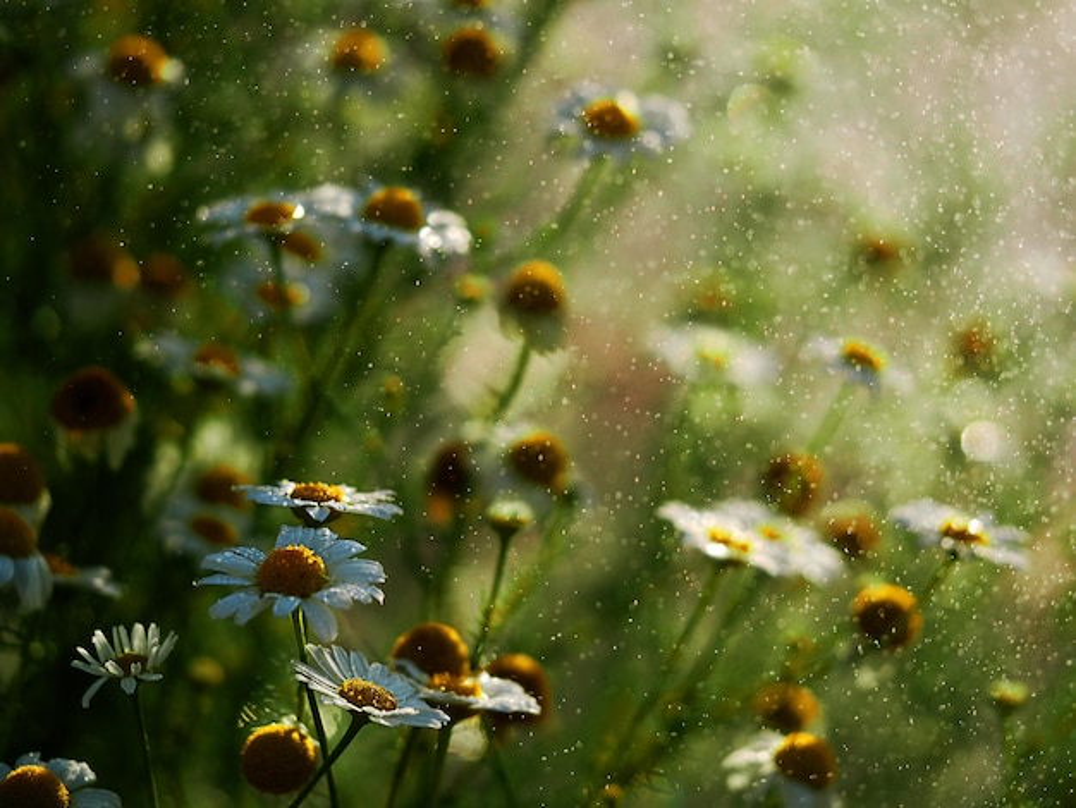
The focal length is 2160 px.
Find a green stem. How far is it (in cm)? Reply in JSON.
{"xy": [332, 361], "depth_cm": 28.9}
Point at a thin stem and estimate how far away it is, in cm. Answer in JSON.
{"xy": [664, 671], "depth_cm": 25.7}
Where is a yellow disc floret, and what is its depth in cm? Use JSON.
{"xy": [279, 759], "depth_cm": 21.4}
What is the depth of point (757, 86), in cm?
38.6
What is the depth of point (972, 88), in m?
0.31
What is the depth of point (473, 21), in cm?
34.3
